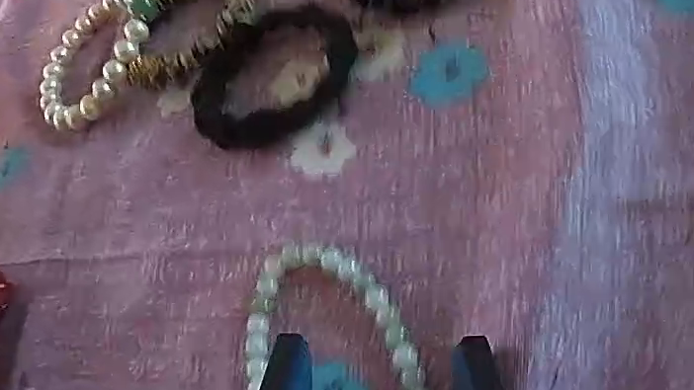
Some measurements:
What's the distance to the thin black scrunchie at x=252, y=130 from the camera position? -> It's 183mm away.
Is the thin black scrunchie at x=252, y=130's width under 30mm? (Y/N) -> N
